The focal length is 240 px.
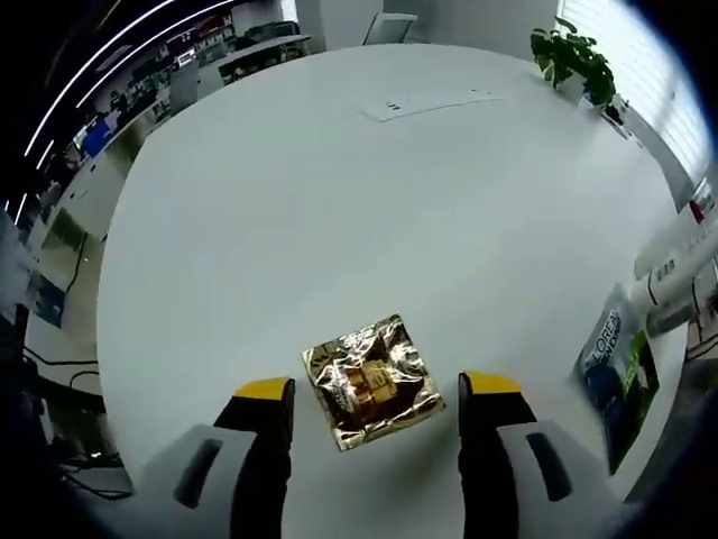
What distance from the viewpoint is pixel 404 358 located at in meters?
0.130

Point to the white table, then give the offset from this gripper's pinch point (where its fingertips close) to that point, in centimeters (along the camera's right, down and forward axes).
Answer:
(337, 191), offset (-2.1, -11.6, 6.9)

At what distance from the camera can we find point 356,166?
0.208m

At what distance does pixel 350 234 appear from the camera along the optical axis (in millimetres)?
172

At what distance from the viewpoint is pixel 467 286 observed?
147 mm

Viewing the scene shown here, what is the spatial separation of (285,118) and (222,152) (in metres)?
0.100

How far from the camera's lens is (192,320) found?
0.146 m

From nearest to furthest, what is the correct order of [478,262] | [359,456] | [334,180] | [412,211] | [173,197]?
[359,456] → [478,262] → [412,211] → [334,180] → [173,197]

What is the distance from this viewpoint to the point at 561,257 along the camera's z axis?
0.497 ft

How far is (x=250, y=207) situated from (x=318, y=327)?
12.9cm

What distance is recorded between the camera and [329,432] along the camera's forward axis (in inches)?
4.39

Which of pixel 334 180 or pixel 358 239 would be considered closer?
pixel 358 239

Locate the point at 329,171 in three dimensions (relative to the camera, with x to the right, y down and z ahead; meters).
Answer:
(-0.033, -0.091, 0.207)

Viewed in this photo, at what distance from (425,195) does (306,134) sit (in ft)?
0.545

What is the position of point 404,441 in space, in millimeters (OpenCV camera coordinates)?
(23, 97, 107)

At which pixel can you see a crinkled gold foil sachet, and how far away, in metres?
(373, 380), 0.125 metres

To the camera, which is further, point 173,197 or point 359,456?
point 173,197

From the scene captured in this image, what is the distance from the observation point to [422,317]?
14.1 cm
